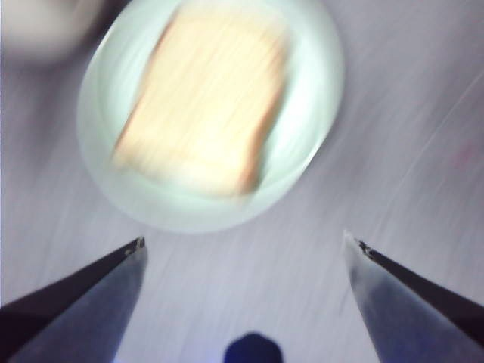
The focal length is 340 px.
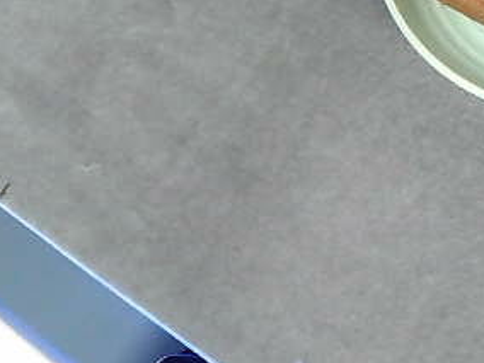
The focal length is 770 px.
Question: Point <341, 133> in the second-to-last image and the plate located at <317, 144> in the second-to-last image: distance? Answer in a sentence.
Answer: That's roughly 0.032 m.

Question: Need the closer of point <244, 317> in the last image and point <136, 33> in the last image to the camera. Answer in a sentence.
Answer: It's point <244, 317> in the last image.

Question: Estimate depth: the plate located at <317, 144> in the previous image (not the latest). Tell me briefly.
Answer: Roughly 0.232 m.

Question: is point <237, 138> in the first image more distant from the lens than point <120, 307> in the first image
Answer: yes

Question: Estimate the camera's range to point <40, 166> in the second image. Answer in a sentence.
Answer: Its depth is about 0.409 m.

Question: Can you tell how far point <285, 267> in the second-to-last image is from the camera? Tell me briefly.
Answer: Roughly 0.255 m from the viewpoint.

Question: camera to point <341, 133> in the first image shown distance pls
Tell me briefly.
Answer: Maybe 0.252 m.

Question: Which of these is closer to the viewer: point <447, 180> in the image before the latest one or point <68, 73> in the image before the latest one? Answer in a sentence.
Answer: It's point <447, 180> in the image before the latest one.

